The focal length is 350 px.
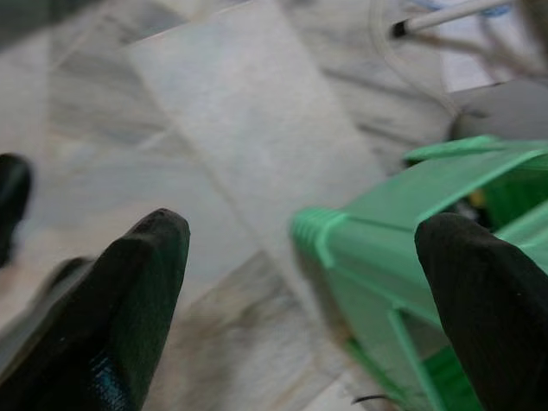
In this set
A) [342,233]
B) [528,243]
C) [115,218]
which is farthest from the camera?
[115,218]

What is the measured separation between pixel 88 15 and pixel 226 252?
477 mm

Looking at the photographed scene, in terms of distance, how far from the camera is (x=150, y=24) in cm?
61.3

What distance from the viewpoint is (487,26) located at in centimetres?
77.2

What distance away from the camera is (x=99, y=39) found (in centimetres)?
59.7

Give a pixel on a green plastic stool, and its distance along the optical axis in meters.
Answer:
(386,250), 0.391 meters

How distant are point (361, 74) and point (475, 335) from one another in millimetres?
704

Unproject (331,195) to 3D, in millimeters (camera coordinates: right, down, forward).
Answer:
(114, -19, 699)

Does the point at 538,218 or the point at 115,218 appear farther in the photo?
the point at 115,218

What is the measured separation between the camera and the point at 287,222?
0.681 m

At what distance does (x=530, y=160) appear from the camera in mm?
465

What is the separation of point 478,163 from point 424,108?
1.012ft

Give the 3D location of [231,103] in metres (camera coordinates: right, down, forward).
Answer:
(-0.080, -0.190, 0.649)

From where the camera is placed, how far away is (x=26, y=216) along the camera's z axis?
1.925 ft

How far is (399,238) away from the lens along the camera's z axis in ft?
1.297

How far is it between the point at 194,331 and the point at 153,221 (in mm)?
624

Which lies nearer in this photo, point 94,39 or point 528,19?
point 94,39

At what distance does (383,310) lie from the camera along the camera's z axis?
0.433 meters
